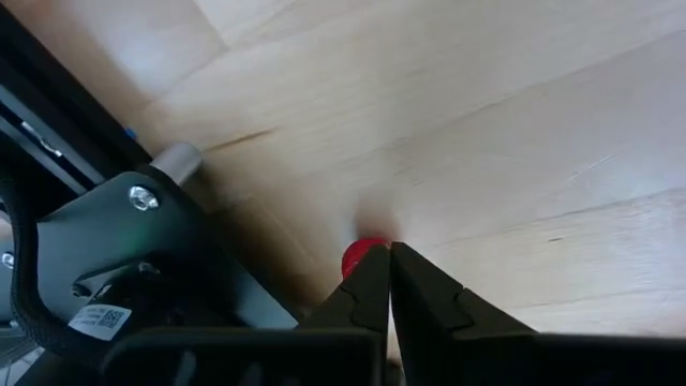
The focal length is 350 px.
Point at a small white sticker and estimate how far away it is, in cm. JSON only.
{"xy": [99, 320], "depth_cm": 12.2}
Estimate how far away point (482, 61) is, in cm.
9.1
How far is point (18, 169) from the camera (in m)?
0.127
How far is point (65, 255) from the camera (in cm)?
14.1
